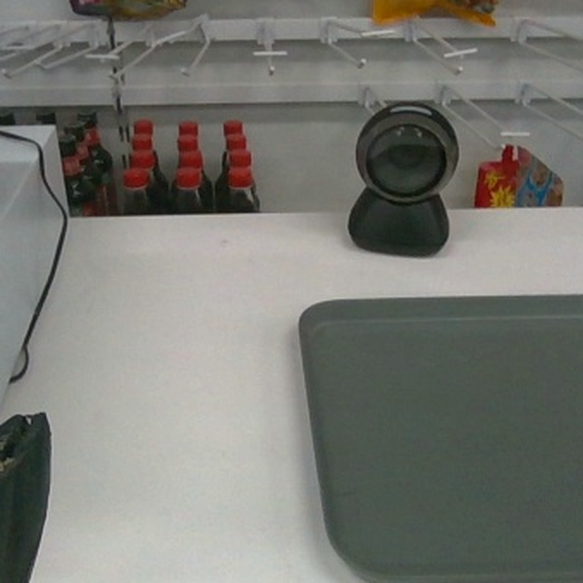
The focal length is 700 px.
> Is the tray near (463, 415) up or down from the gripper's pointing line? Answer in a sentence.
In the tool frame, the vertical direction toward the tray near (463, 415) is down.
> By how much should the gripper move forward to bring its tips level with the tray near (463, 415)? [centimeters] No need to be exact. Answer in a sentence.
Counting only the direction the gripper points, the tray near (463, 415) is ahead of the jaw tips by 27 centimeters.
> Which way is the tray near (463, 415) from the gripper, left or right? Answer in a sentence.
For alignment with the tray near (463, 415), the direction of travel is right.
